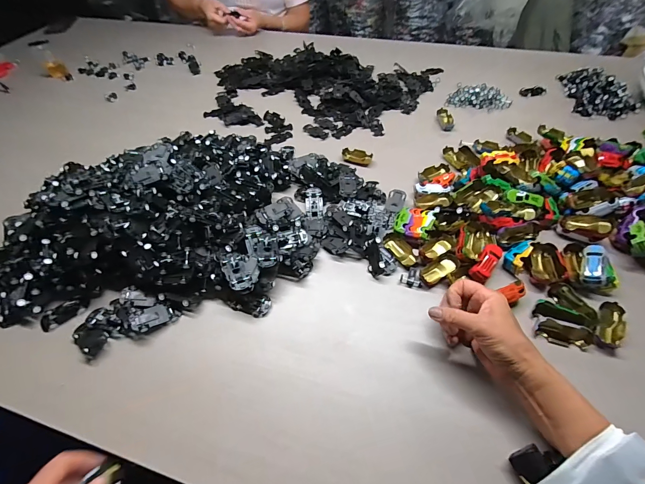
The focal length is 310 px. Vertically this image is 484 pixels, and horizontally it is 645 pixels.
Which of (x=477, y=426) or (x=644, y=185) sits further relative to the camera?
(x=644, y=185)

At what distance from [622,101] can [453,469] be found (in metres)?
0.869

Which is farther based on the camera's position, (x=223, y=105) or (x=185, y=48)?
(x=185, y=48)

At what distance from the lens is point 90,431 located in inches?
14.71

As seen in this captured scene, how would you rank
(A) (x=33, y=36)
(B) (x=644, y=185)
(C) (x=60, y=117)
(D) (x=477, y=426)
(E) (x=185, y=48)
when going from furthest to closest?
(A) (x=33, y=36)
(E) (x=185, y=48)
(C) (x=60, y=117)
(B) (x=644, y=185)
(D) (x=477, y=426)

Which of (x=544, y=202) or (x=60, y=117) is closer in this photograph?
(x=544, y=202)

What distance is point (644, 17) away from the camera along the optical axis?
154.0cm

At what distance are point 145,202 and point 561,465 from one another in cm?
58.2

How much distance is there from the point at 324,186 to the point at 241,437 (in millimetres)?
409

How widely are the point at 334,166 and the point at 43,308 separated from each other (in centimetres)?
52.5

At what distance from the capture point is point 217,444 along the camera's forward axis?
14.00 inches

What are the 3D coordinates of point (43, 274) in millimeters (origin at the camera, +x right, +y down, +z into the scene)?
(-413, 48, 460)

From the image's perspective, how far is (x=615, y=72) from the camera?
764mm

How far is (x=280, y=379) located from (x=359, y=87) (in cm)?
69.6

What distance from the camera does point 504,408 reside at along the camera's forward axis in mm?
360

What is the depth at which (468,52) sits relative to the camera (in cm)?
87.2

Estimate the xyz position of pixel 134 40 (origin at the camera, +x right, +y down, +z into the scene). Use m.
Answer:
(-0.656, -0.704, 1.084)

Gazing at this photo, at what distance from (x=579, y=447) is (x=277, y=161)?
570mm

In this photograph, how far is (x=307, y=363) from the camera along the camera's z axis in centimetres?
40.9

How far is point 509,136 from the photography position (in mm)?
683

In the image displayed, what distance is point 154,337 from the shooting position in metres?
0.438

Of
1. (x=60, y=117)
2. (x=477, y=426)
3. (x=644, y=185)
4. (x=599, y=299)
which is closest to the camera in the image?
(x=477, y=426)

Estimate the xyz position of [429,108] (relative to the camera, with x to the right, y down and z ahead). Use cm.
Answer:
(26.4, -33.0, 77.0)
